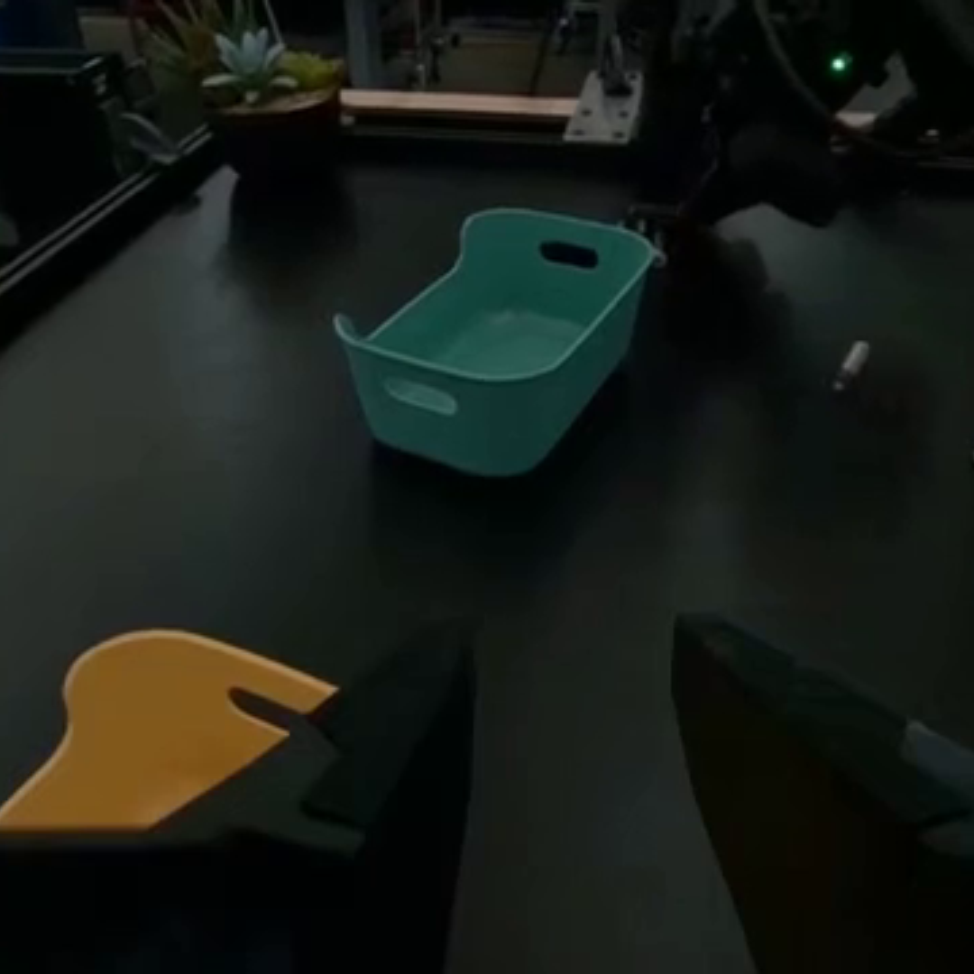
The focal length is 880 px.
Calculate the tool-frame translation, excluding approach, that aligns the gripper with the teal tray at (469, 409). left 1.9 centimetres, down 3.2 centimetres
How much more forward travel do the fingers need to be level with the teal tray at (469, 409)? 24.3 centimetres
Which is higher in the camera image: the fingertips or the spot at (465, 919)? the fingertips
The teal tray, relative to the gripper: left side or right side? left
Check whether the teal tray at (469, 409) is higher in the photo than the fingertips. yes
